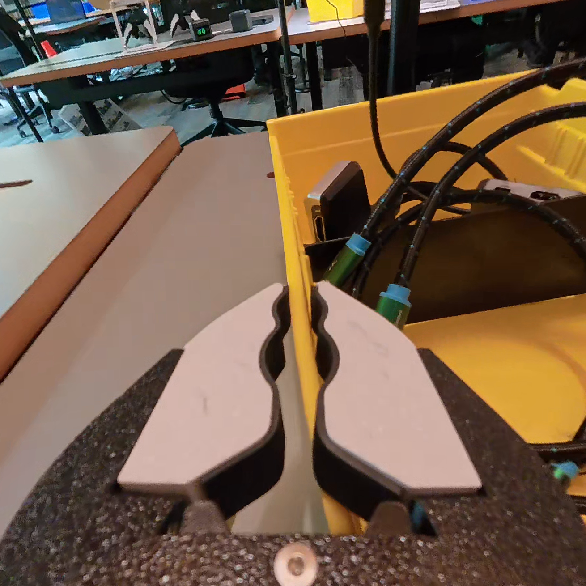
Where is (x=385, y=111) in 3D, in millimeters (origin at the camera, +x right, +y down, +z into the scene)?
(71, -136, 285)

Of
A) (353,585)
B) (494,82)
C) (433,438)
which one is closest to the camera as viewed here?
(353,585)

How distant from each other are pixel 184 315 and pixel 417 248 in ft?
0.63

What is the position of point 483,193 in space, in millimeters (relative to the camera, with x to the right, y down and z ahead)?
(97, -49, 186)

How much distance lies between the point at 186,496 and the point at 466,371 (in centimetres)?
18.4

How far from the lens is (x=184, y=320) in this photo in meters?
0.28

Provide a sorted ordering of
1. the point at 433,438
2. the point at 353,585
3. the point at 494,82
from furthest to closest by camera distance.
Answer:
1. the point at 494,82
2. the point at 433,438
3. the point at 353,585

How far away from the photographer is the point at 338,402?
0.252 ft

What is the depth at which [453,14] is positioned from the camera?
4.283ft

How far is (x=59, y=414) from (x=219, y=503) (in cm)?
22.0

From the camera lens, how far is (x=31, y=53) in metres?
3.28

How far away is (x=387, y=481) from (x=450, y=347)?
0.17 metres

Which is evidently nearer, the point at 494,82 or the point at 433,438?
the point at 433,438

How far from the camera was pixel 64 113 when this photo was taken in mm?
2444

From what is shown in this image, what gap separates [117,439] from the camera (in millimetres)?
69

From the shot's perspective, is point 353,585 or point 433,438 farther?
point 433,438

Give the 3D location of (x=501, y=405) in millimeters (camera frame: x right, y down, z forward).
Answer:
(110, 60, 183)

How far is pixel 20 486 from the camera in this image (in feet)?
0.65

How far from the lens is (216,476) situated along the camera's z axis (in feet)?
0.20

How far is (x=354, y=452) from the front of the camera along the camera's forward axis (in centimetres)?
6.6

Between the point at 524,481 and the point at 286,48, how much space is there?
164.2 cm

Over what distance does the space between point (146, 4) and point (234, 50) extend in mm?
346
